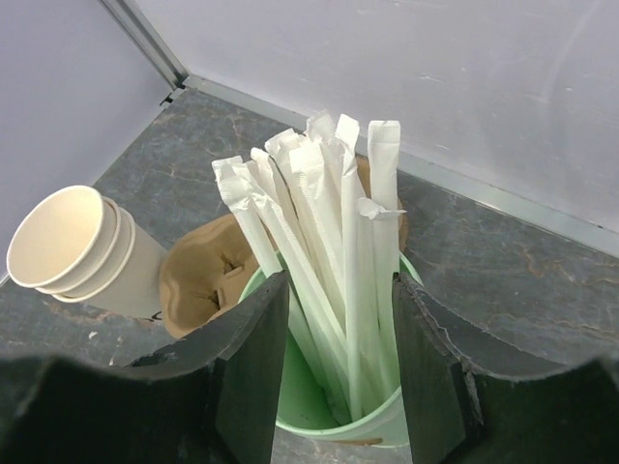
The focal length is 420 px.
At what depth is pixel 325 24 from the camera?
365 millimetres

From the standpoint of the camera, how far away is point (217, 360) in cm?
7.4

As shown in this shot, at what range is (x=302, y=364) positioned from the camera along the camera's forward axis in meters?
0.291

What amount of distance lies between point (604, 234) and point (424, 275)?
0.505 ft

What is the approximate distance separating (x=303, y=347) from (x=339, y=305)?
0.227 feet

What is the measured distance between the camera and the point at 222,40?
0.513 metres

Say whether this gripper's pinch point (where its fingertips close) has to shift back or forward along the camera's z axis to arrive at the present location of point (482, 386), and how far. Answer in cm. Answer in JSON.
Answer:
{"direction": "back", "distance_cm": 9.9}

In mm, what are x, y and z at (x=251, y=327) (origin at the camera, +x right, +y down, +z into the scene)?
(-12, 21, 93)

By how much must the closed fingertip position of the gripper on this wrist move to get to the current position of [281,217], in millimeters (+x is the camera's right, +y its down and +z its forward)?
(-24, -24, 51)

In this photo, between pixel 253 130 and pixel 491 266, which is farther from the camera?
pixel 253 130

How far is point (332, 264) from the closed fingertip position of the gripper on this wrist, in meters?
0.059

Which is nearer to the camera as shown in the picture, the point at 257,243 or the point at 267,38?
the point at 257,243

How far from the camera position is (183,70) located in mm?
669

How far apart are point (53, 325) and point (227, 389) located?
51.3 centimetres

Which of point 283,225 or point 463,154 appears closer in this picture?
point 283,225

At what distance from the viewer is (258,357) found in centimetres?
9.3

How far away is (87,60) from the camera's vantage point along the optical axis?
0.600 m

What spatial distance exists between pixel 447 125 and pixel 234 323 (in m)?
0.327

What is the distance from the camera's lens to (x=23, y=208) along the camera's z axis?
24.48 inches

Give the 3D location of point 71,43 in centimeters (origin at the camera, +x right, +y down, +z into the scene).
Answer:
(-31.3, -24.9, 57.7)

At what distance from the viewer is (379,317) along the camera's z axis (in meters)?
0.222

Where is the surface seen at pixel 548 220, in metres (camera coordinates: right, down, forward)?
(0.212, -0.010, 0.352)

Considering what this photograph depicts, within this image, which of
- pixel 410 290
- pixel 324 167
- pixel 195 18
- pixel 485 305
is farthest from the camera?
pixel 195 18

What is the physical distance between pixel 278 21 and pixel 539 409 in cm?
43.1

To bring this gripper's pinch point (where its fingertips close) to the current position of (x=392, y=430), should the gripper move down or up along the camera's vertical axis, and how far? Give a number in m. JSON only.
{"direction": "down", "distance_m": 0.091}

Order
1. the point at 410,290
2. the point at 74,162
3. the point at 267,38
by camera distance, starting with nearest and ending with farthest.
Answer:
the point at 410,290
the point at 267,38
the point at 74,162

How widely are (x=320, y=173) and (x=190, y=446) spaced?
5.46 inches
